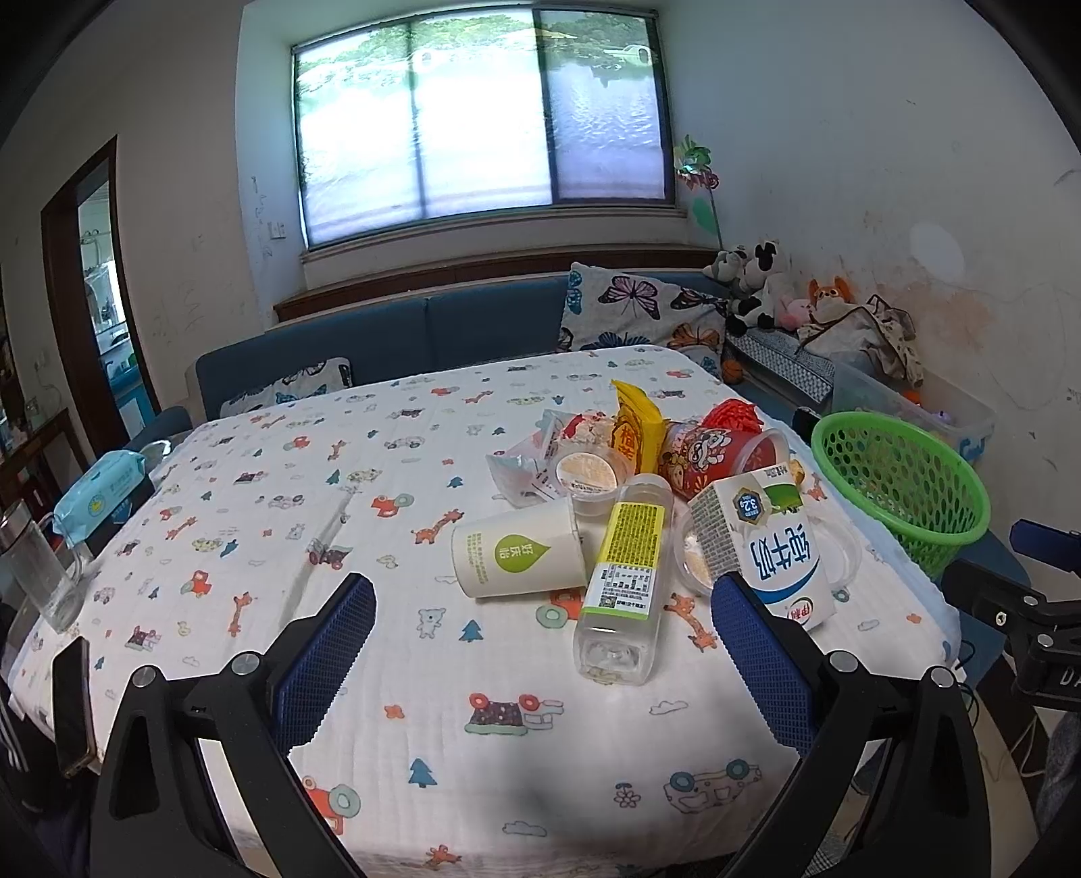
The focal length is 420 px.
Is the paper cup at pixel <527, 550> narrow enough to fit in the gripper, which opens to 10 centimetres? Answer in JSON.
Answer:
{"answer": true}
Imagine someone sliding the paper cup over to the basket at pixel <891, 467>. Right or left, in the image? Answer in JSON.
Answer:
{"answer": "right"}
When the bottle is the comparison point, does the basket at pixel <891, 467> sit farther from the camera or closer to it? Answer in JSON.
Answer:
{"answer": "farther"}
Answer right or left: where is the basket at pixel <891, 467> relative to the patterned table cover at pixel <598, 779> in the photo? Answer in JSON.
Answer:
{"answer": "right"}
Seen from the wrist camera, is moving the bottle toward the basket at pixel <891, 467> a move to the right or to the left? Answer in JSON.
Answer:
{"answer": "right"}
